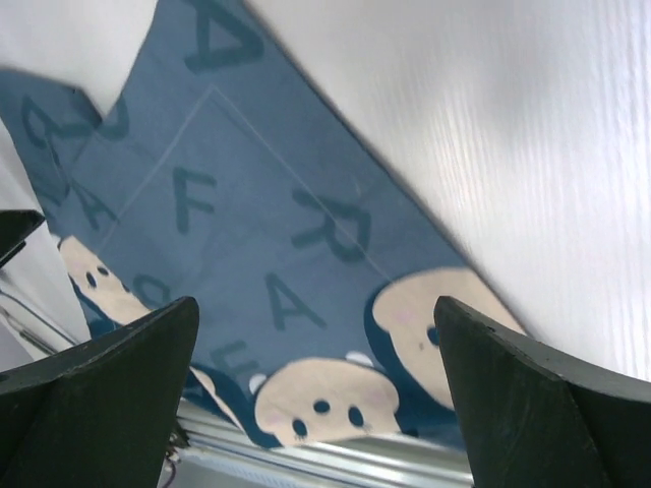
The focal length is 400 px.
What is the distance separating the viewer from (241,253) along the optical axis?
1.037 feet

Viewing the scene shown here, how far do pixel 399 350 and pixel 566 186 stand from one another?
16.5cm

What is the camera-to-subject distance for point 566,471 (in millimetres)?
71

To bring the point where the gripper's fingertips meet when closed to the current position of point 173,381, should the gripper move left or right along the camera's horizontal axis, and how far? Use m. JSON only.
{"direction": "left", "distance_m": 0.044}

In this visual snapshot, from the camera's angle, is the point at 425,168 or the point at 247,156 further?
the point at 247,156

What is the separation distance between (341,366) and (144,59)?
0.27 metres

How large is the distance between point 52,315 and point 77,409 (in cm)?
59.0

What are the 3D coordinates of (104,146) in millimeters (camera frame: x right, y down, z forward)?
(-177, -80, 316)

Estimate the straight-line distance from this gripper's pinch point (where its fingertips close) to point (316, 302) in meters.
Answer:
0.16

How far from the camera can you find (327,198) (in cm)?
25.5

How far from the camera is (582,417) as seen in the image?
6.6cm

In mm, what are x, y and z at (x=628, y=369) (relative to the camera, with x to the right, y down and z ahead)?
(179, 72, 232)

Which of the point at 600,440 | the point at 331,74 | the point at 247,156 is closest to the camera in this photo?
the point at 600,440

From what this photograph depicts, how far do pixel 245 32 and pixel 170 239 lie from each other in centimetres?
18.8

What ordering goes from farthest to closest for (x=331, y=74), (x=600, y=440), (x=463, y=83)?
(x=331, y=74) → (x=463, y=83) → (x=600, y=440)

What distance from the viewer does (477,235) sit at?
22.6cm

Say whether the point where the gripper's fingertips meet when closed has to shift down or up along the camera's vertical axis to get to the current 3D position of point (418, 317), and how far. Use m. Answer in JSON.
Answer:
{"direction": "down", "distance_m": 0.029}

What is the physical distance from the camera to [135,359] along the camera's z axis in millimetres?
99

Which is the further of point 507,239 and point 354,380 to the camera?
point 354,380

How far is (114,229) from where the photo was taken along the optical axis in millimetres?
367

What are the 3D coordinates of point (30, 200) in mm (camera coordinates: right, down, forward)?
(-310, -49, 413)

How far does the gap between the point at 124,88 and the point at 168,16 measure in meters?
0.07

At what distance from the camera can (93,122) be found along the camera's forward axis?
30.7 cm

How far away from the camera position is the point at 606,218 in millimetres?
194

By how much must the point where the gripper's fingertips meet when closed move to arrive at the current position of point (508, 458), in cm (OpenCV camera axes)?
(4.7, 2.9, -5.7)

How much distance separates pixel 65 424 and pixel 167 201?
0.874ft
